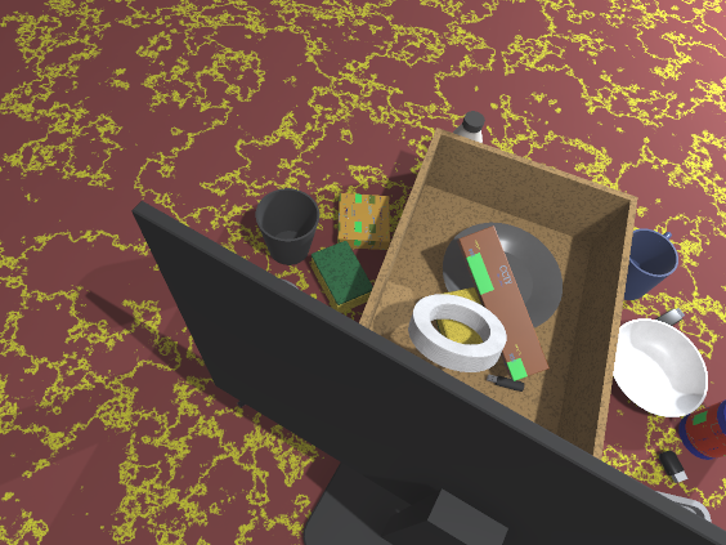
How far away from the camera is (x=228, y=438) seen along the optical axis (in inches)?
26.64

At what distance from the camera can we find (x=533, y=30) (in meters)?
1.10

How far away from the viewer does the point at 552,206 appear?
829mm

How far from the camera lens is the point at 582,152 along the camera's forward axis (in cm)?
96.1

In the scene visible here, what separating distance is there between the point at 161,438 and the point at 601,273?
0.62 metres

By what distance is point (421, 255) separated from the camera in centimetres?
82.5

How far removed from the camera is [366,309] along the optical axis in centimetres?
64.5

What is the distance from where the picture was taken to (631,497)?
244 millimetres

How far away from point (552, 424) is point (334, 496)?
0.30 meters

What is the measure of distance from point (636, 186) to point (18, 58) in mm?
1065

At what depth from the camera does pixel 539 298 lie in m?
0.80

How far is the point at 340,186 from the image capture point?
874mm

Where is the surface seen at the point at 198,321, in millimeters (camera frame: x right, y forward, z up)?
(-117, 393, -35)

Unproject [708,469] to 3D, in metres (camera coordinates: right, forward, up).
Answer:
(0.459, 0.716, -0.261)

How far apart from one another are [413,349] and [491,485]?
0.41 meters

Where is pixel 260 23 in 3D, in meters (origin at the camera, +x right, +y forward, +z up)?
(-0.190, 1.031, 0.462)
